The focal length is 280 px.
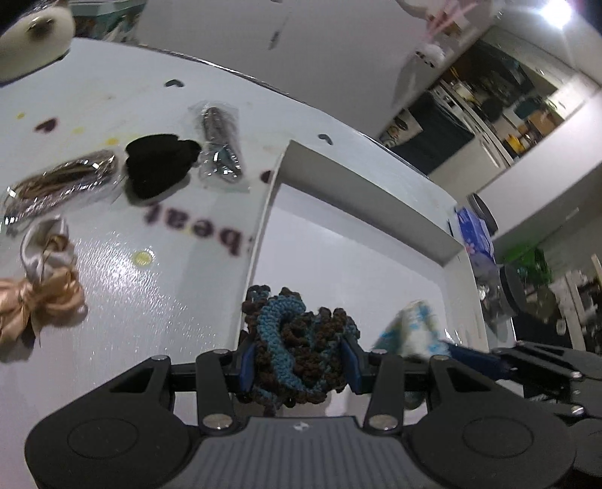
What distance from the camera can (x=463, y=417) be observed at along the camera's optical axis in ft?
0.182

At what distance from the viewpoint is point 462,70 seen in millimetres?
2134

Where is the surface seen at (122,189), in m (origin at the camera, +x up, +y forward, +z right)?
(0.079, 0.212, -0.163)

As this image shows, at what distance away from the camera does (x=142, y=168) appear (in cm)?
20.0

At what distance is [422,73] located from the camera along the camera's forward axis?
81.1 cm

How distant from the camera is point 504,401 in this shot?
0.055m

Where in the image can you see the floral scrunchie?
(409,331)

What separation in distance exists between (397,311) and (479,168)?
6.793ft

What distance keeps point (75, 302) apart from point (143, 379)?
0.390 ft

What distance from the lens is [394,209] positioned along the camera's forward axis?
13.76 inches

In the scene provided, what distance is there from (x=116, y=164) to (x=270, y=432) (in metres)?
0.266

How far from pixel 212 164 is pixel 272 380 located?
23.9 centimetres

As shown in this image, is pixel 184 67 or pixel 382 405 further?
pixel 184 67

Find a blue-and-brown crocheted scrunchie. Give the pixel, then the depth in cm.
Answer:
[297, 338], 13.8 cm

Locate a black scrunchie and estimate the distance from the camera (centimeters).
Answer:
[158, 165], 20.8 centimeters

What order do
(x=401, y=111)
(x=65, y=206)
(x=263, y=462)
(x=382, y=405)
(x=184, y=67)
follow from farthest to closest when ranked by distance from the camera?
(x=401, y=111) > (x=184, y=67) > (x=65, y=206) > (x=382, y=405) > (x=263, y=462)

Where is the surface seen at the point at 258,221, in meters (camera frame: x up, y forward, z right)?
(0.053, 0.275, -0.041)

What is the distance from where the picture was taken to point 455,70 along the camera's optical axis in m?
2.112

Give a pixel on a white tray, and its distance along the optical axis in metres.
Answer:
(361, 188), 0.327 metres

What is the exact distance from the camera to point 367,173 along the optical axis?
17.11 inches

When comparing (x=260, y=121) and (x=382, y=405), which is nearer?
(x=382, y=405)
